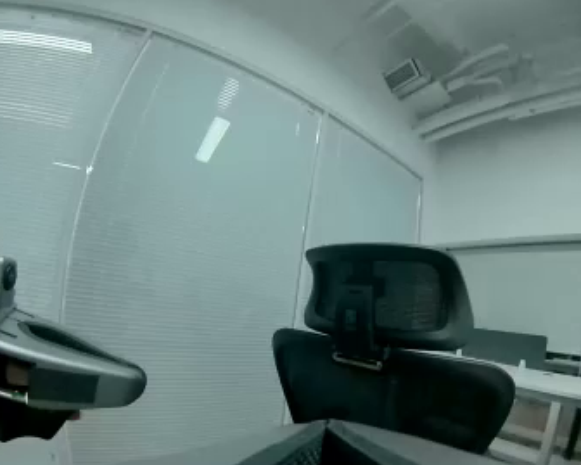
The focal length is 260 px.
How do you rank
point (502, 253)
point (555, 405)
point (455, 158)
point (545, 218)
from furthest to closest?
point (455, 158) > point (502, 253) > point (545, 218) > point (555, 405)

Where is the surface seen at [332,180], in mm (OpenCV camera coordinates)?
(292, -370, 1852)

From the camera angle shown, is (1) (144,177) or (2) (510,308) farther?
(2) (510,308)

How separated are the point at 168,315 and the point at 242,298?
39.9cm

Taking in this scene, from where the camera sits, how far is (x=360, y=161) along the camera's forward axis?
2.028 m

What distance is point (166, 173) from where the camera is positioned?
1306mm

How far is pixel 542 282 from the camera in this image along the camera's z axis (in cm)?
154.5

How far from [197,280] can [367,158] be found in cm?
157.8

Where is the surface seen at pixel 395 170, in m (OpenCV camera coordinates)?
(0.912, -0.582, 2.248)

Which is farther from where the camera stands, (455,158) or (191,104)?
(455,158)

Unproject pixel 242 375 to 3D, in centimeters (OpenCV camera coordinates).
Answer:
(-28.5, 78.7, 131.1)

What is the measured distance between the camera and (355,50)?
87.13 inches

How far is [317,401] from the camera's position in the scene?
0.487 meters

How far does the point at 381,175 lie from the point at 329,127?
598mm

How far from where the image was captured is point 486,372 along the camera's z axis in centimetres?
29.9

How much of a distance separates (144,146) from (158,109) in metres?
0.222

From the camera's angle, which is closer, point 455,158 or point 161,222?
point 161,222

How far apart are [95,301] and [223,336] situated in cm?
65.1

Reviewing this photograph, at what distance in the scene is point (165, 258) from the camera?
1238mm

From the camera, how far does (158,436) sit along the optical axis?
1.021 meters

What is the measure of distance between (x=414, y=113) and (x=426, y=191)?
2.828 feet

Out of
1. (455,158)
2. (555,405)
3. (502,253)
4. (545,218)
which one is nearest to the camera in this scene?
(555,405)

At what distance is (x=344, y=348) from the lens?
0.400 metres
